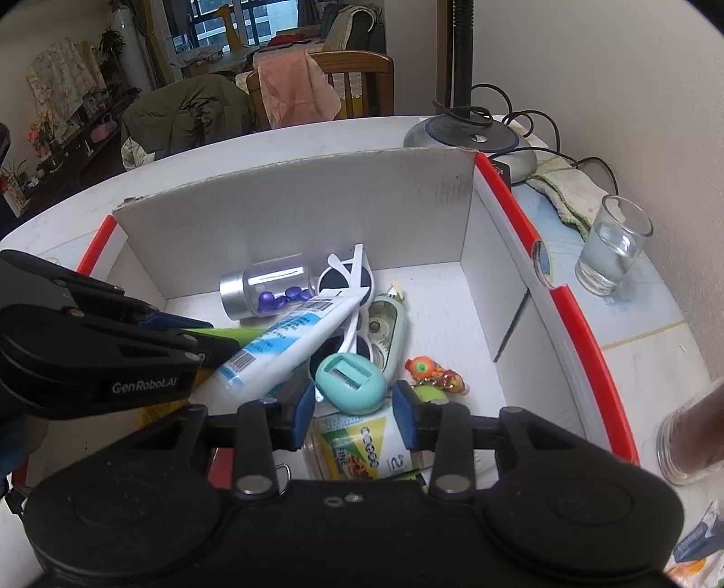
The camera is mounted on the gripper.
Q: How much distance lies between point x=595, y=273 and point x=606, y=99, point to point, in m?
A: 0.317 m
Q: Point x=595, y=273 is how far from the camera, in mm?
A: 240 mm
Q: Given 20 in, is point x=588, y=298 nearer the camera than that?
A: Yes
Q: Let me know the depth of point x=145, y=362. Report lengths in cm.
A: 10.0 cm
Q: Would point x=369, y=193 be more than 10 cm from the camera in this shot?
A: Yes
